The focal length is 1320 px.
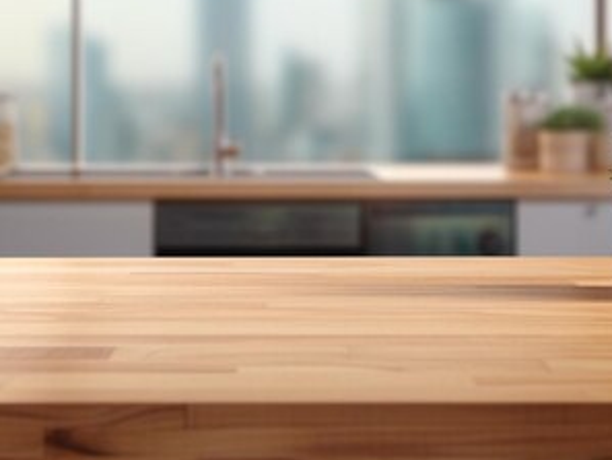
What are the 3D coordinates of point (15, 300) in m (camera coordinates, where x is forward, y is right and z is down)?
(1.44, -0.32, 0.08)

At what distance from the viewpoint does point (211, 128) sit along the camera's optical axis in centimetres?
415

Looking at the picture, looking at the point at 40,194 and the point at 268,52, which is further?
the point at 268,52

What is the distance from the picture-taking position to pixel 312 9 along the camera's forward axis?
4.10m

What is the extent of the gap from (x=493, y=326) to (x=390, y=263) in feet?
1.72

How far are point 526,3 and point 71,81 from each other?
4.80 ft

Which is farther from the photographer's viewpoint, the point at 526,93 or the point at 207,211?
the point at 526,93

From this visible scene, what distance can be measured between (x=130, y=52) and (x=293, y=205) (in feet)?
3.37

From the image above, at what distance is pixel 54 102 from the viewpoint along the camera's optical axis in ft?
13.5

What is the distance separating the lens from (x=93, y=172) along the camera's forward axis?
3.98 meters

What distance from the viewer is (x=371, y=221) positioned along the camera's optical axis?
3.39m

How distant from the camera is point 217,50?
411 centimetres

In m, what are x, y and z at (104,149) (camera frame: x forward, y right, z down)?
(4.15, -0.64, -0.25)

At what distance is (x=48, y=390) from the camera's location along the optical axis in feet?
3.21

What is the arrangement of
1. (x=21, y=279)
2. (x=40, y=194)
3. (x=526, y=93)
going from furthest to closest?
(x=526, y=93) → (x=40, y=194) → (x=21, y=279)

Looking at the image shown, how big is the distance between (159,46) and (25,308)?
2.80 metres

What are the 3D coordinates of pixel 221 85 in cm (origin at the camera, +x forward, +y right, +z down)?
(396, -26, -44)

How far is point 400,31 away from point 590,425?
330 centimetres

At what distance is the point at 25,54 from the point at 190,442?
3296 millimetres

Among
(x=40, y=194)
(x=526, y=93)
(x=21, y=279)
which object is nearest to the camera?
(x=21, y=279)

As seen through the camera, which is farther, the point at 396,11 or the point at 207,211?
the point at 396,11

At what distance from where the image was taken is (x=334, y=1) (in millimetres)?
4099

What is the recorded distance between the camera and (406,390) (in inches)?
38.8
